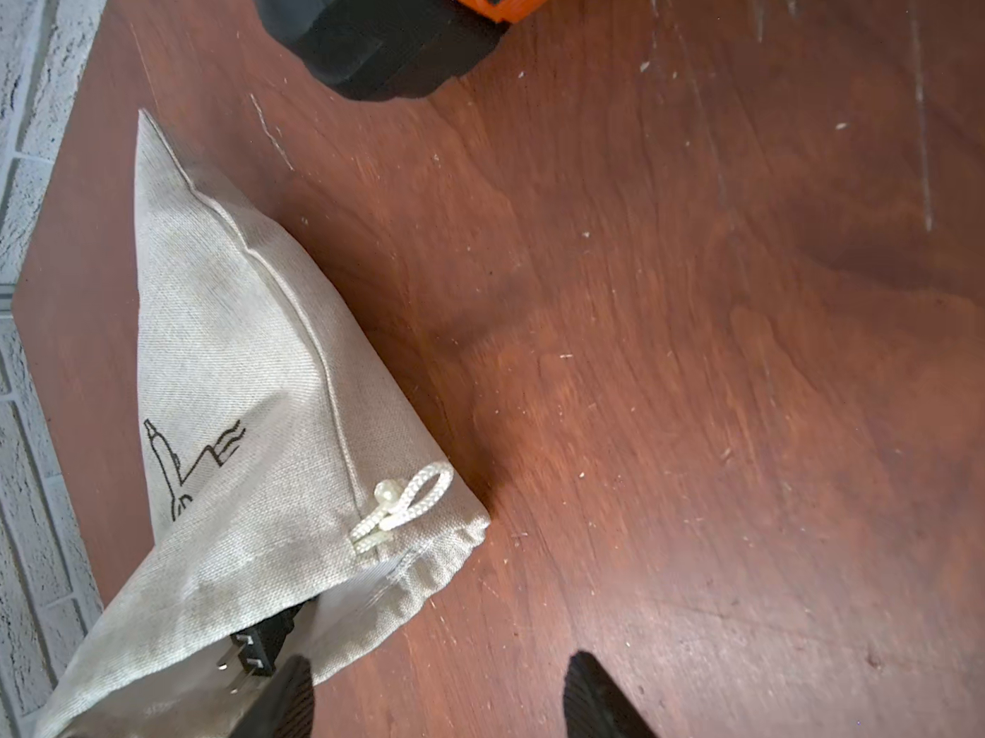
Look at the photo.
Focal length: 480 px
Question: Which way must you shift to be aligned with the pale knotted drawstring at (397, 510): left or right? Reply in plain English.
Answer: That's left.

Question: Determine the left-right offset of the bag at (279, 422) from the fingertips. In inches, please. Reply in plain English.
Answer: Probably 2.8 inches left.

Question: How far must I push the gripper forward so the fingertips line up with the pale knotted drawstring at (397, 510) in inches? Reply in plain English.
Answer: Roughly 2.9 inches.

Question: what's the forward distance to the bag at (279, 422) from the fingertips along the approach axis
In inches, please. Reply in plain English.
Answer: Approx. 4.4 inches.

